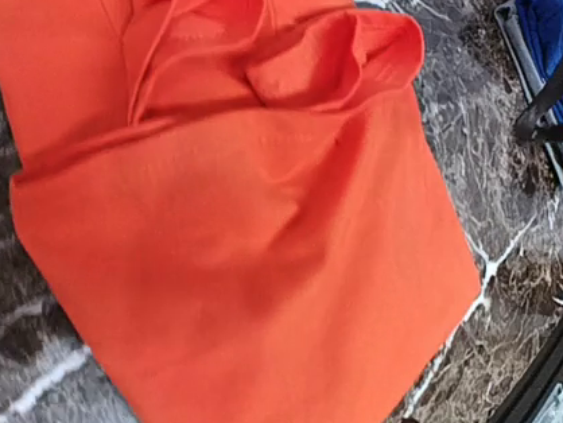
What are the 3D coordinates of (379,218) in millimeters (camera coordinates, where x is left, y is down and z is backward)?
(-49, 4, -230)

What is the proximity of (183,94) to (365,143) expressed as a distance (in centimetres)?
9.3

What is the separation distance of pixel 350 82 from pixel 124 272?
13.2 cm

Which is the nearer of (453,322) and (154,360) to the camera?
(154,360)

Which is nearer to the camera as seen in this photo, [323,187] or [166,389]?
[166,389]

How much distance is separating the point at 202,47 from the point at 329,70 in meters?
0.06

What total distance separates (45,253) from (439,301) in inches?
8.52

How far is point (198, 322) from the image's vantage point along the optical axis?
169mm

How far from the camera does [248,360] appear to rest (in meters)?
0.17

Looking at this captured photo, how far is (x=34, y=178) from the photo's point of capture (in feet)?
0.48

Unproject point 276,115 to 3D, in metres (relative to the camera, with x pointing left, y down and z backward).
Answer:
(0.002, -0.041, -0.196)

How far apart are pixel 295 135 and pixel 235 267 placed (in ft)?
0.21

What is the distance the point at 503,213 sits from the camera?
1.156 feet

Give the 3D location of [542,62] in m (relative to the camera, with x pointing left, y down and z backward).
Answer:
(-0.263, -0.149, -0.399)

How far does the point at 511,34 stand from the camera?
1.279ft

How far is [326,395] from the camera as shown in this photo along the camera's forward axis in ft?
0.64

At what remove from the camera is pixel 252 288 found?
0.18 m

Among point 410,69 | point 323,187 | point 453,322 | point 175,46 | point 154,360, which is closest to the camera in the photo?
point 154,360

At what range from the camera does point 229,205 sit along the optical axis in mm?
188

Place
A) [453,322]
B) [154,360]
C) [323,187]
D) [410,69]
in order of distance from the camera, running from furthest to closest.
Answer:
[453,322] → [410,69] → [323,187] → [154,360]

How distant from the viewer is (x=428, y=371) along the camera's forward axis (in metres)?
0.28

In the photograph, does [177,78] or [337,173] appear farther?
[337,173]

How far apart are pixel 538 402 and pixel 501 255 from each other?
163 millimetres
